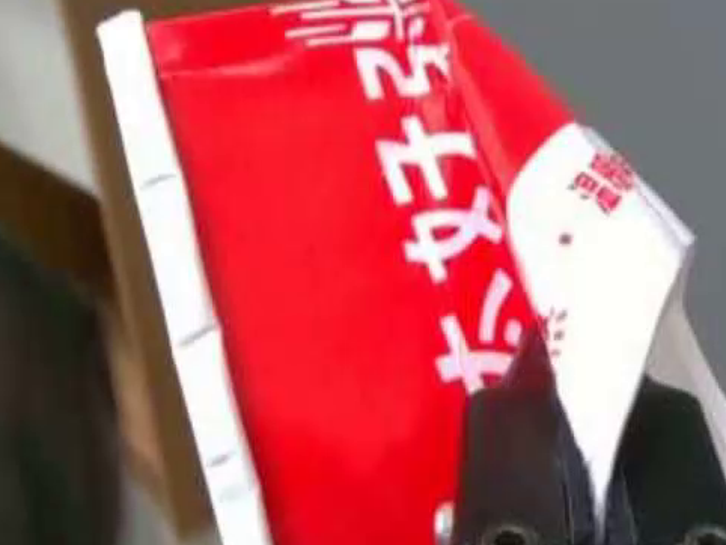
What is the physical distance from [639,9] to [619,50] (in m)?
0.03

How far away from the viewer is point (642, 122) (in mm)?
563

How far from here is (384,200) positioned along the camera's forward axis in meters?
0.16

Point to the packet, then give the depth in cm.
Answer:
(383,285), 15.6 cm

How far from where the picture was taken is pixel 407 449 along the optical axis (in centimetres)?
14.5

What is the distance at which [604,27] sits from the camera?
1.884ft

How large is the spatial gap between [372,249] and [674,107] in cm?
45.3

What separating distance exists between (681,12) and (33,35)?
0.48 metres

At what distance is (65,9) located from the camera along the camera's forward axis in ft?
1.89

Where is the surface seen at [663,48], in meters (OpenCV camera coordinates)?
(0.224, -0.127, 0.531)

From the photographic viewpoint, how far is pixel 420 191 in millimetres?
159

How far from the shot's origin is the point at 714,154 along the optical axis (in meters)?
0.52

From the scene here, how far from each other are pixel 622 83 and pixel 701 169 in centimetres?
8.3

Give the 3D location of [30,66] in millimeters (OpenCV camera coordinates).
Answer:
(-249, -116, 633)

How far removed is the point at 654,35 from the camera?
21.10 inches
